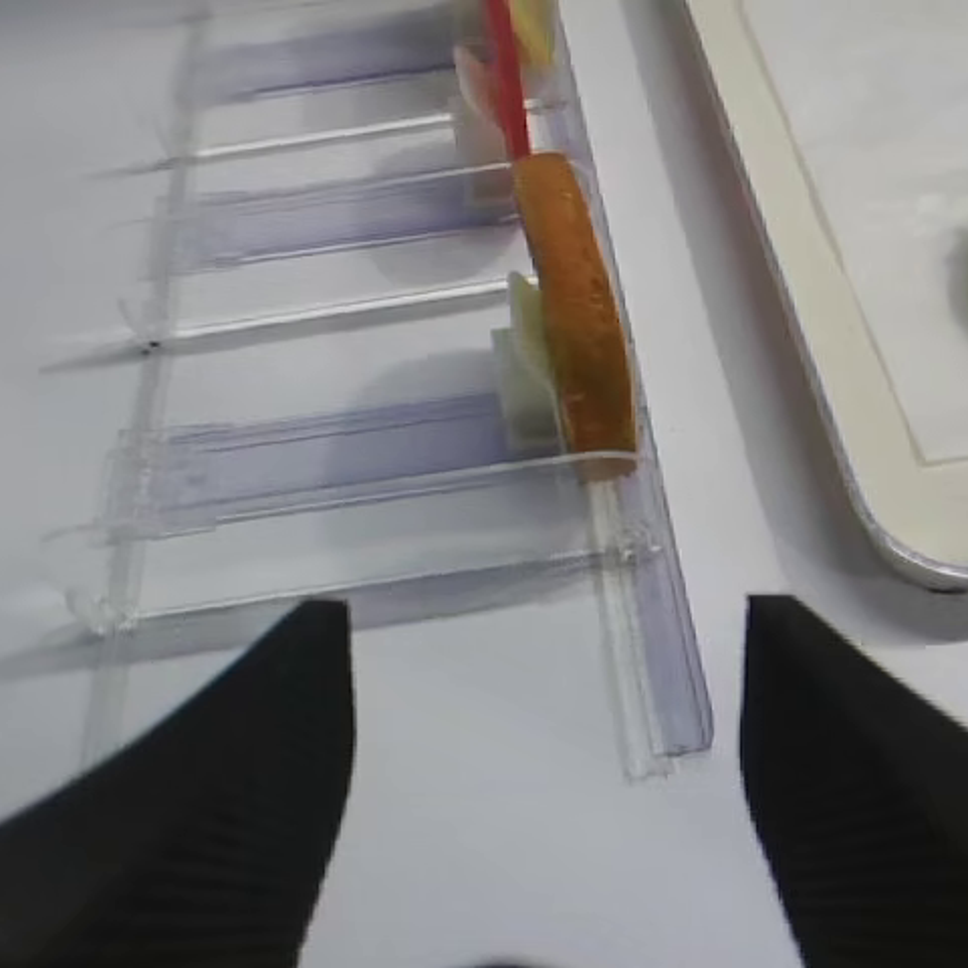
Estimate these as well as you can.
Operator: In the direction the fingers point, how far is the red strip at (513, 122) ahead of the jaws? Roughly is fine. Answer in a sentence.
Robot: The approach-axis offset between the TCP and the red strip at (513, 122) is 26 cm.
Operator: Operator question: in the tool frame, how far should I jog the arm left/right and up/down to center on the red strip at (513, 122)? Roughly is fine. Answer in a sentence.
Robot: The in-plane displacement from the gripper axis to the red strip at (513, 122) amounts to 1 cm to the left and 5 cm up.
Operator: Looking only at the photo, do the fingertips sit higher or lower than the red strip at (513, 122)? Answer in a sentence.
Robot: In the photo, the fingertips appear lower than the red strip at (513, 122).
